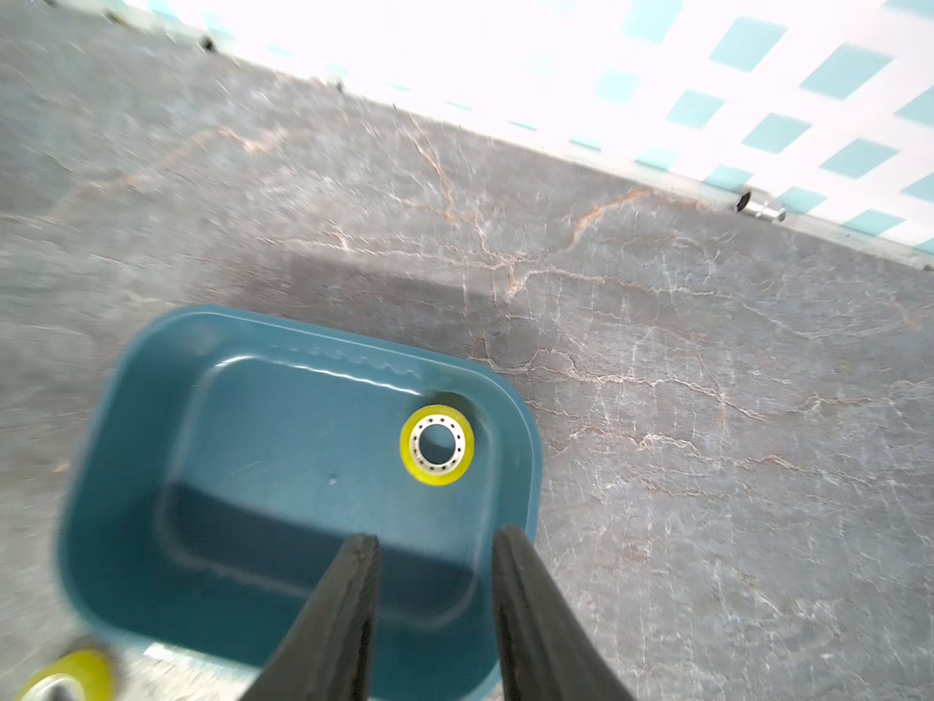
(1) If I want the fingers aimed exactly at the yellow roll at (x=80, y=675), how do I shift them without going forward in cm? No need to be exact. Don't use digits.
Solution: Left twenty-two centimetres / down nineteen centimetres.
(2) distance from camera to the yellow roll at (x=80, y=675) in cm? No need to be exact. Don't use digits.
Solution: Twenty-four centimetres.
